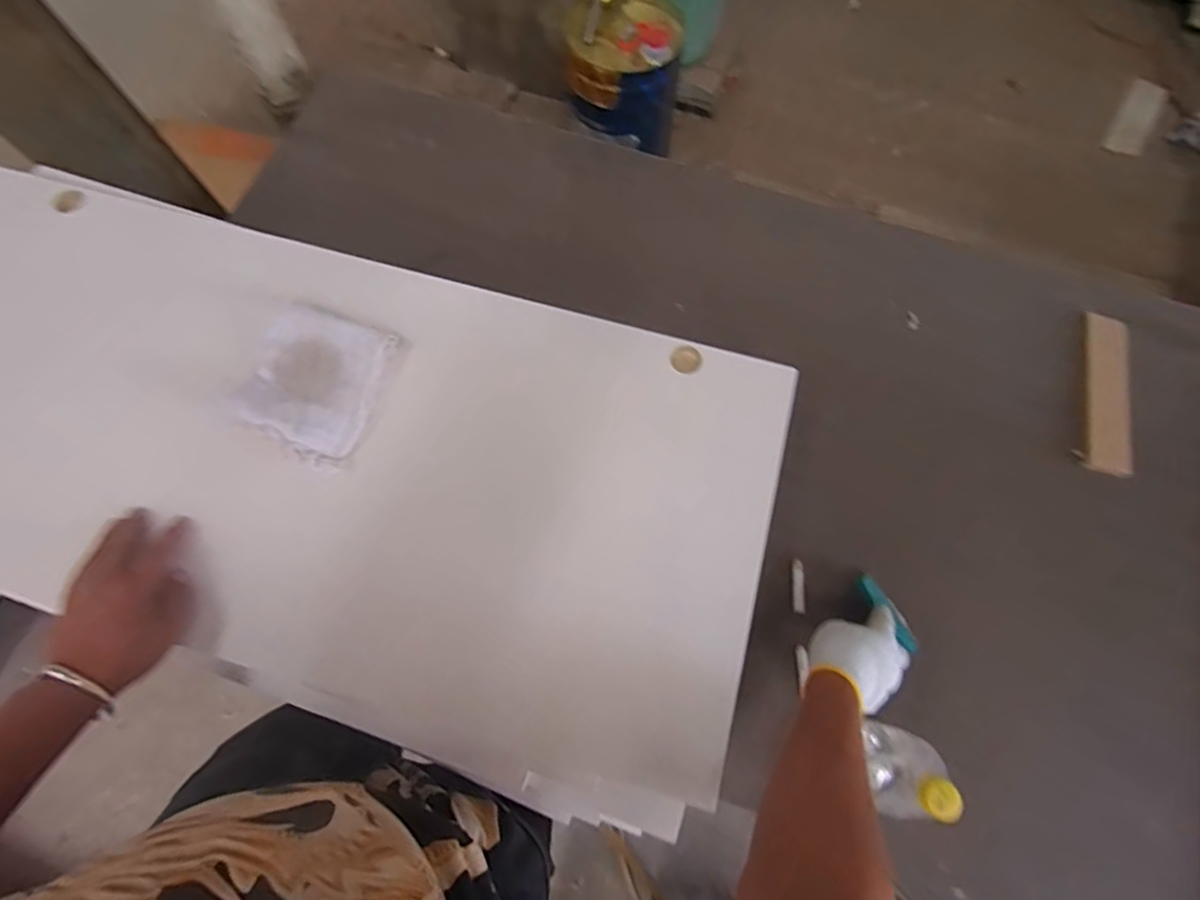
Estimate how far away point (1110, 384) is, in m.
0.787
